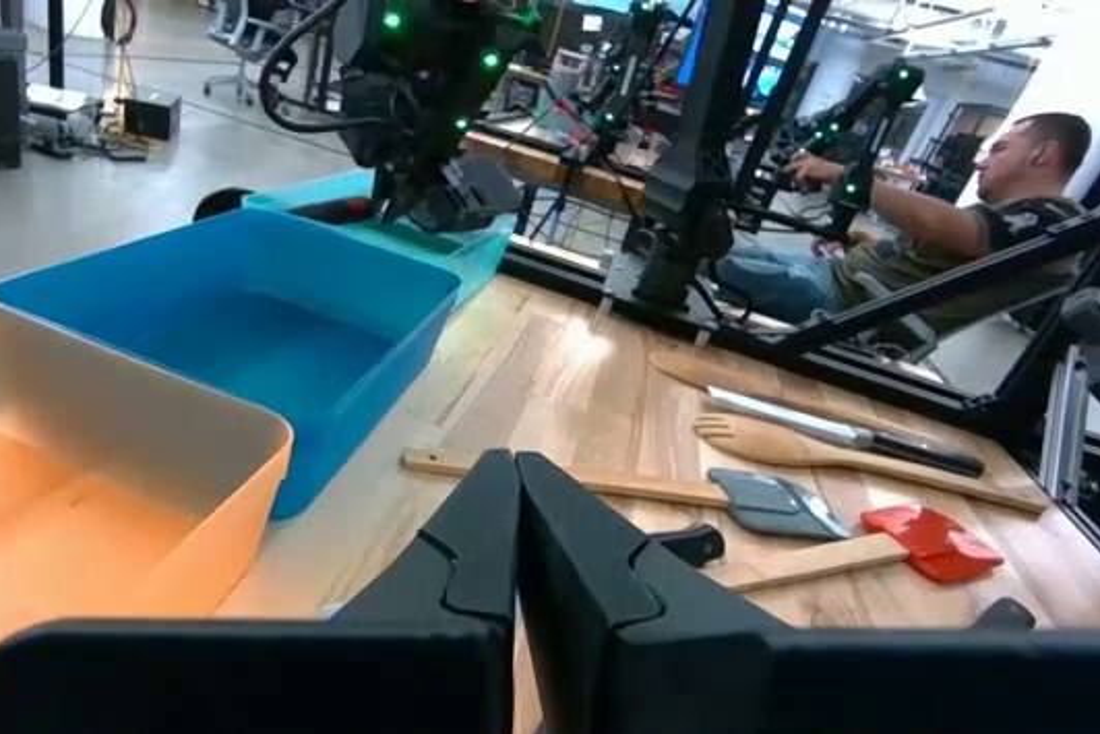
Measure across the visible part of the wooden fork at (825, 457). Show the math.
Real span ≈ 29.1 cm
Edges: (693, 424), (1040, 511)
Span in pixels = sqrt((1040 - 693)^2 + (511 - 424)^2) = 358 px
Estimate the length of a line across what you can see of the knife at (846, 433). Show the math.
Real span ≈ 24.2 cm
Edges: (711, 399), (984, 468)
Span in pixels = sqrt((984 - 711)^2 + (468 - 399)^2) = 282 px
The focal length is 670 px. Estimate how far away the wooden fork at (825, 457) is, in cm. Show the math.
Depth = focal length * real span / span in pixels = 670 * 29.1 / 358 = 54.5 cm
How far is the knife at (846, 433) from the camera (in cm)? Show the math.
Depth = focal length * real span / span in pixels = 670 * 24.2 / 282 = 57.5 cm
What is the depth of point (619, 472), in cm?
43.7
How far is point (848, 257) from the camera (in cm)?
157.9
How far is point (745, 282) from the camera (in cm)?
160.6
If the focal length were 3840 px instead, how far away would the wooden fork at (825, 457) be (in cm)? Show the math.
Depth = focal length * real span / span in pixels = 3840 * 29.1 / 358 = 312.1 cm
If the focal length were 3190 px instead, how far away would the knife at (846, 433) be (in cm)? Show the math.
Depth = focal length * real span / span in pixels = 3190 * 24.2 / 282 = 273.8 cm
